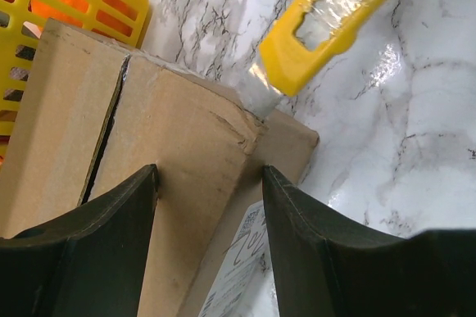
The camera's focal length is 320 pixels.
- How far must I translate sideways so my jaws align with the knife located at (328,15)? I need it in inches. Just the number. Use signs: + is right.
= 1.6
- Project the fingertip-to-knife located at (328,15) vector onto the approach axis: how long is it? I need it in inches. Just the number.
= 0.6
